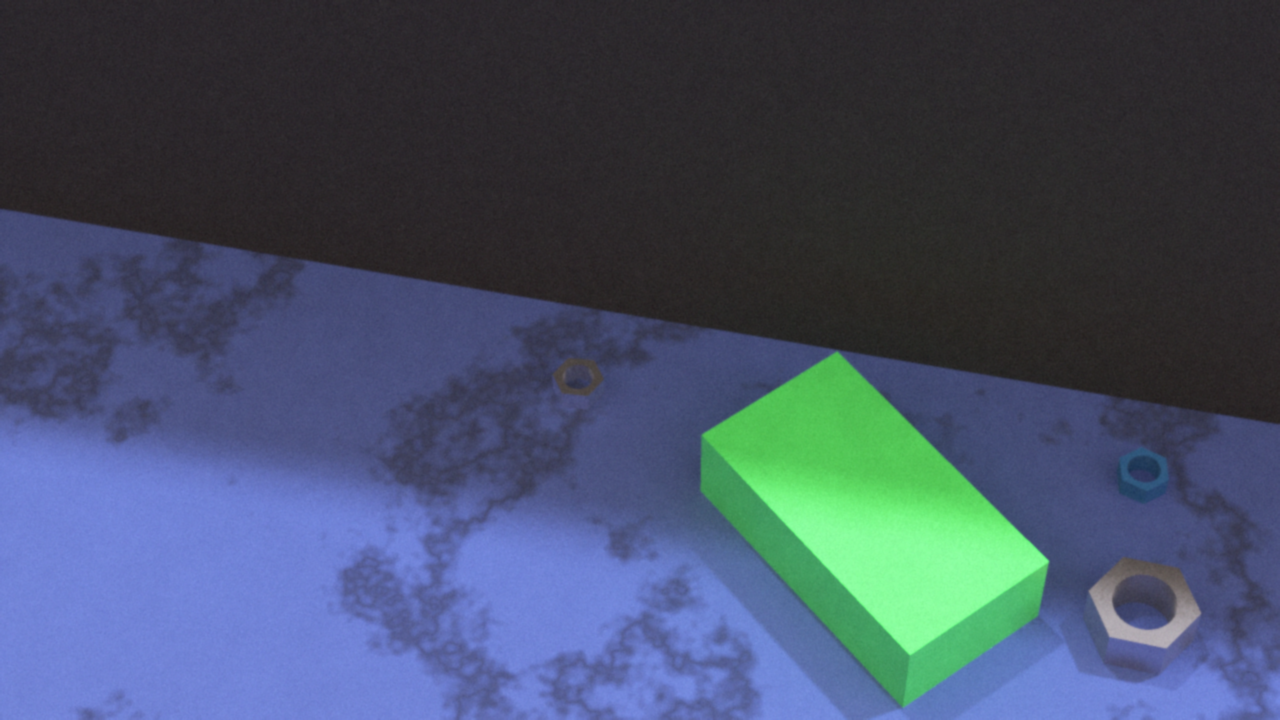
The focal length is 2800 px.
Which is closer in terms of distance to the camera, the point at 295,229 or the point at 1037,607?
the point at 1037,607

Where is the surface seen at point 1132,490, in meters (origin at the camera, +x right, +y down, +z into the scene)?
(0.101, 0.027, 0.575)

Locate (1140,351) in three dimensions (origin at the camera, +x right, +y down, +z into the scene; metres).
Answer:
(0.104, -0.002, 0.581)

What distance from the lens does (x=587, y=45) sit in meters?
0.545

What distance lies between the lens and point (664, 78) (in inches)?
21.54

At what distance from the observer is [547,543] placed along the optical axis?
572 millimetres

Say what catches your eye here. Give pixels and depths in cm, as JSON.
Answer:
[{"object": "block", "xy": [872, 527], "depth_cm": 55.0}]

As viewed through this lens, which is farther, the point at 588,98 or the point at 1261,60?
the point at 588,98

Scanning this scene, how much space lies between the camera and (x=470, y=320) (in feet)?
1.994

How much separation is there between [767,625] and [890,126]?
0.336 ft

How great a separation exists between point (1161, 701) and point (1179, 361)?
0.244 ft

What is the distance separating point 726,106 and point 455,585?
111 millimetres

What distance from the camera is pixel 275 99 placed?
1.896ft

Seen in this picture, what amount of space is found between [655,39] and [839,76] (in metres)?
0.036

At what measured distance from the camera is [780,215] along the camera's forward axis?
572 millimetres

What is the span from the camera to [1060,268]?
1.856 ft

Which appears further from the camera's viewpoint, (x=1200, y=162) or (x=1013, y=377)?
(x=1013, y=377)

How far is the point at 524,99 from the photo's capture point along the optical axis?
1.840ft
